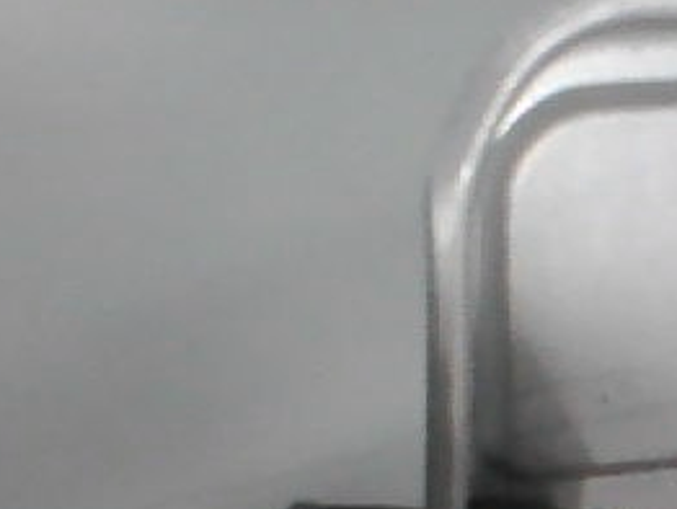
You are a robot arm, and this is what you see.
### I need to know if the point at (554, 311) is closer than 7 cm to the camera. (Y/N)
N

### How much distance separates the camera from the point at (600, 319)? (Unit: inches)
About 5 in

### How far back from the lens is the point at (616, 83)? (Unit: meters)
About 0.12 m

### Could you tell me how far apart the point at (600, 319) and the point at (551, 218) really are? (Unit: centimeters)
About 1 cm

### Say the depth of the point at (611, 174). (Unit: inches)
About 5 in

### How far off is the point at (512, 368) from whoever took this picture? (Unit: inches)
About 5 in

